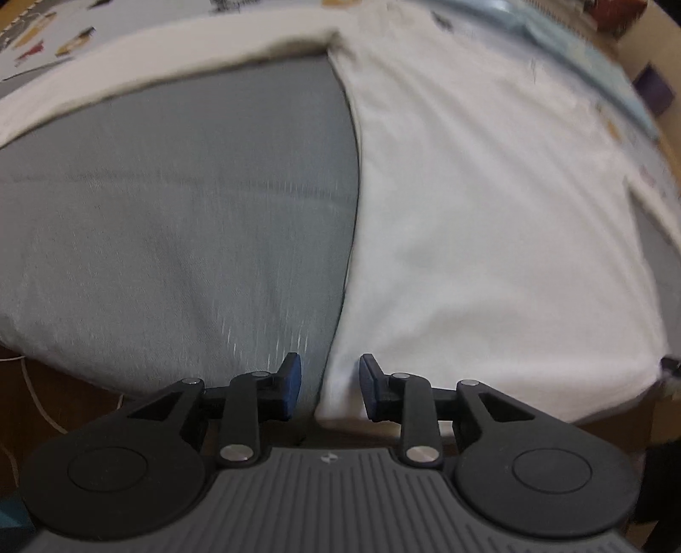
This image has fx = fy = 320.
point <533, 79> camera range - 37.1 cm
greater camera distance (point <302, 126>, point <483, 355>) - point <302, 126>
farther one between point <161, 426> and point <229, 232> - point <229, 232>
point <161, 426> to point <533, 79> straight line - 62.6 cm
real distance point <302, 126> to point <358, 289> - 14.2 cm
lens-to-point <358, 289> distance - 20.0 cm
